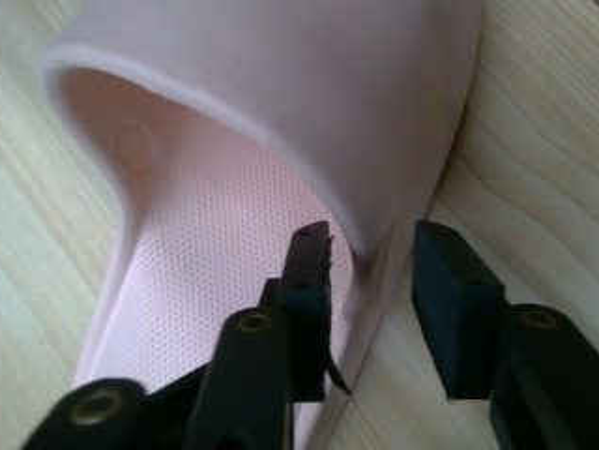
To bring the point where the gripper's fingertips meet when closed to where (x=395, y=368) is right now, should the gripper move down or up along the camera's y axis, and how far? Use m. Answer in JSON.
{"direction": "down", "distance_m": 0.046}

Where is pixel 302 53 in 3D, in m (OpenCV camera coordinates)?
(0.001, -0.035, 0.083)

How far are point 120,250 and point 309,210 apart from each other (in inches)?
3.17

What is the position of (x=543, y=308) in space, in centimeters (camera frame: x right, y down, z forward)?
(4.4, 1.5, 6.9)

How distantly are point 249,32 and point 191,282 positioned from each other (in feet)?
0.36

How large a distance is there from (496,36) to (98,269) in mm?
181

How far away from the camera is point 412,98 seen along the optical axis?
9.8 centimetres

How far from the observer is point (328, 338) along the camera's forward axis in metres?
0.08

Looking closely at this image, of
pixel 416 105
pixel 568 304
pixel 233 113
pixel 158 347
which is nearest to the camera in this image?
pixel 233 113

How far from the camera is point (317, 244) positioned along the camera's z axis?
0.09 meters

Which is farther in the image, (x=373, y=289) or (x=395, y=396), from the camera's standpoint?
(x=395, y=396)

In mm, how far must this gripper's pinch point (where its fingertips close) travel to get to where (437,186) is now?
52

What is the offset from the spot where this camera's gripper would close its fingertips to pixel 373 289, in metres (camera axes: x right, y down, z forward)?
(0.002, 0.012, 0.004)

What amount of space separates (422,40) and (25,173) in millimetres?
171

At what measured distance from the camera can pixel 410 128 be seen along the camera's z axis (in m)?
0.10

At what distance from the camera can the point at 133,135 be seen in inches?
5.77

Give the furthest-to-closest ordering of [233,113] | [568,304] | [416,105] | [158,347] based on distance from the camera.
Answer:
[158,347] > [568,304] > [416,105] > [233,113]

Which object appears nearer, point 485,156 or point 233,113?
point 233,113

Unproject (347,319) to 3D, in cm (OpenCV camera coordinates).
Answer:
(1.4, 2.8, 11.9)

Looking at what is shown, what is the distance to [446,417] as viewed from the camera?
141mm

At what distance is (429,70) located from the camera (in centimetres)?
10.4

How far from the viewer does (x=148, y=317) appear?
6.63 inches

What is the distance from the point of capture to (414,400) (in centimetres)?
14.4

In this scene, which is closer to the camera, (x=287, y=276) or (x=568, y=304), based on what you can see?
(x=287, y=276)

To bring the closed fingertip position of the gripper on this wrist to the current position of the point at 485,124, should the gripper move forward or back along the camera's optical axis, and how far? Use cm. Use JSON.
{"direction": "forward", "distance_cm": 3.3}

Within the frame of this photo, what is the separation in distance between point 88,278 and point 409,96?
0.483 feet

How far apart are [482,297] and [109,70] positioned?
3.26 inches
